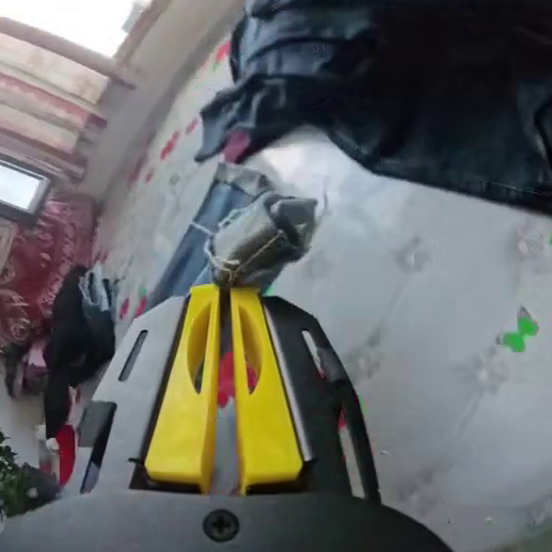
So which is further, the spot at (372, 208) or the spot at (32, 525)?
The spot at (372, 208)

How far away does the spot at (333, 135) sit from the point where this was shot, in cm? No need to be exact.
~40 cm

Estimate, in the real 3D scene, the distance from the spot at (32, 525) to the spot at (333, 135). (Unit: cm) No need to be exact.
~46 cm

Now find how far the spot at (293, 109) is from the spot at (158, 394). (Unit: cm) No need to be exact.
~49 cm

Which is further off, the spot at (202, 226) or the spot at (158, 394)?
The spot at (202, 226)

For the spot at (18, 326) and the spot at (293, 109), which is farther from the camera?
The spot at (18, 326)

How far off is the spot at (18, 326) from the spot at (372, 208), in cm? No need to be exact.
~143 cm

